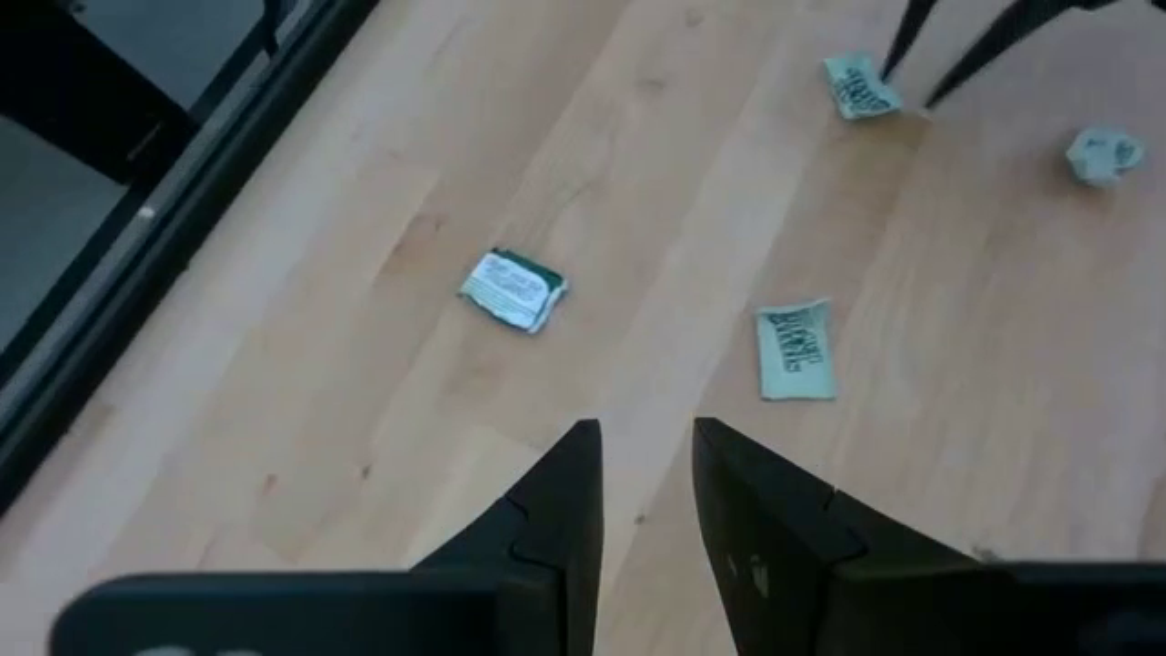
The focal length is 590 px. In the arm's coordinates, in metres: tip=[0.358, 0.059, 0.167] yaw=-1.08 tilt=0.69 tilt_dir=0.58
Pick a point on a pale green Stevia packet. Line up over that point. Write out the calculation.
Pale green Stevia packet: pixel (512, 285)
Where the gripper would land: (642, 501)
Gap right in the picture ≈ -0.065 m
Gap up in the picture ≈ 0.112 m
Picture right, in the arm's axes = (cos(yaw), sin(yaw)) = (cos(-1.08), sin(-1.08)) = (0.471, -0.882)
Picture up, in the arm's axes = (-sin(yaw), cos(yaw)) = (0.882, 0.471)
Move = gap right * picture right + gap up * picture up = -0.065 * (0.471, -0.882) + 0.112 * (0.882, 0.471) = (0.068, 0.110) m
New position = tip + move = (0.358, 0.059) + (0.068, 0.110) = (0.426, 0.169) m
Length of the move = sqrt(0.068^2 + 0.110^2) = 0.129 m
Already lined up (within 0.02 m)? 0.129 >= 0.02, so no
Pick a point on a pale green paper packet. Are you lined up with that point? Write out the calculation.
Pale green paper packet: pixel (791, 327)
Where the gripper would land: (642, 501)
Gap right in the picture ≈ 0.077 m
Gap up in the picture ≈ 0.082 m
Picture right, in the arm's axes = (cos(yaw), sin(yaw)) = (cos(-1.08), sin(-1.08)) = (0.471, -0.882)
Picture up, in the arm's axes = (-sin(yaw), cos(yaw)) = (0.882, 0.471)
Move = gap right * picture right + gap up * picture up = 0.077 * (0.471, -0.882) + 0.082 * (0.882, 0.471) = (0.109, -0.029) m
New position = tip + move = (0.358, 0.059) + (0.109, -0.029) = (0.467, 0.030) m
Length of the move = sqrt(0.109^2 + (-0.029)^2) = 0.113 m
Lined up (within 0.02 m)? 0.113 >= 0.02, so no
